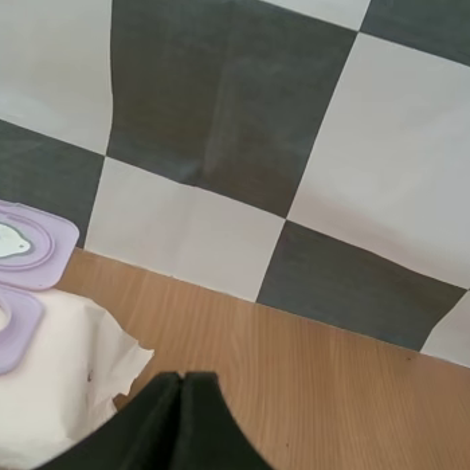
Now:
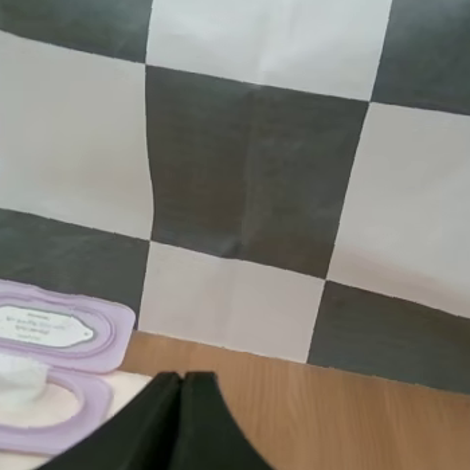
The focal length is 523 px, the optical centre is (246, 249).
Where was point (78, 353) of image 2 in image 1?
[10, 266]
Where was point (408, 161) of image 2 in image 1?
[389, 104]
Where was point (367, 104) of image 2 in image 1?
[355, 34]
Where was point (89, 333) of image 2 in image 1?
[25, 246]
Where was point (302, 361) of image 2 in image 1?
[252, 300]
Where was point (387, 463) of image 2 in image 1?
[323, 409]
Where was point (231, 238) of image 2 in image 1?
[193, 163]
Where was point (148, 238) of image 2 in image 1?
[103, 153]
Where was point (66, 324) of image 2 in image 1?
[1, 233]
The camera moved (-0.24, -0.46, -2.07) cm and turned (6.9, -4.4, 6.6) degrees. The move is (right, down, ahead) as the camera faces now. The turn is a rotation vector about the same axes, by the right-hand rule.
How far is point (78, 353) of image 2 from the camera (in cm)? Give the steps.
Same point in image 1: (10, 266)
Lens distortion: small
With the camera's turn undone = (10, 266) rotated by (-6.9, 4.4, -6.6) degrees = (61, 352)
Parallax in x = 61 - 78 = -17 px
Pixels from centre = 61 - 246 = -185 px
Depth = (focal length * move right - pixels from centre * move ahead) / parallax = (523 * (-0.24) - (-185) * (-2.07)) / (-17) = (-125.52 - 382.95) / (-17) = -508.47 / (-17) = 29.9 cm
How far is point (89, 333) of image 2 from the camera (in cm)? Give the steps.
Same point in image 1: (25, 246)
Lens distortion: small
With the camera's turn undone = (25, 246) rotated by (-6.9, 4.4, -6.6) degrees = (74, 331)
Parallax in x = 74 - 89 = -15 px
Pixels from centre = 74 - 246 = -172 px
Depth = (focal length * move right - pixels from centre * move ahead) / parallax = (523 * (-0.24) - (-172) * (-2.07)) / (-15) = (-125.52 - 356.04) / (-15) = -481.56 / (-15) = 32.1 cm
